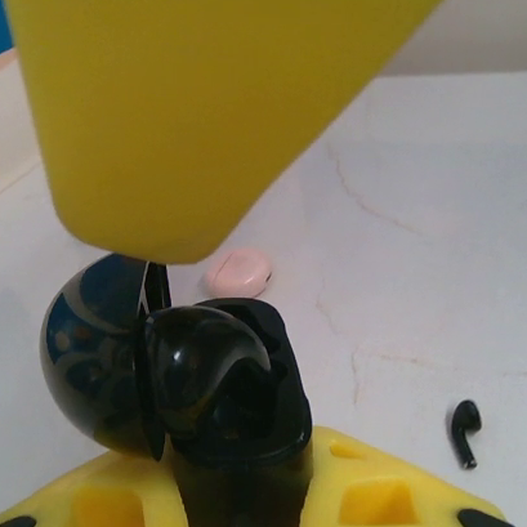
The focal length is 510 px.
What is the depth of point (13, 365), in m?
0.364
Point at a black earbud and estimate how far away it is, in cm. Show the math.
Pixel: (465, 420)
Opposite edges: (461, 461), (469, 400)
Span in the image = sqrt((469 - 461)**2 + (461 - 400)**2) = 62 px
Real span ~ 3.1 cm
Distance from the camera = focal length * real span / span in the image = 510 * 3.1 / 62 = 25.5 cm
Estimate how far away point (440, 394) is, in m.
0.273
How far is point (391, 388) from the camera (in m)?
0.283
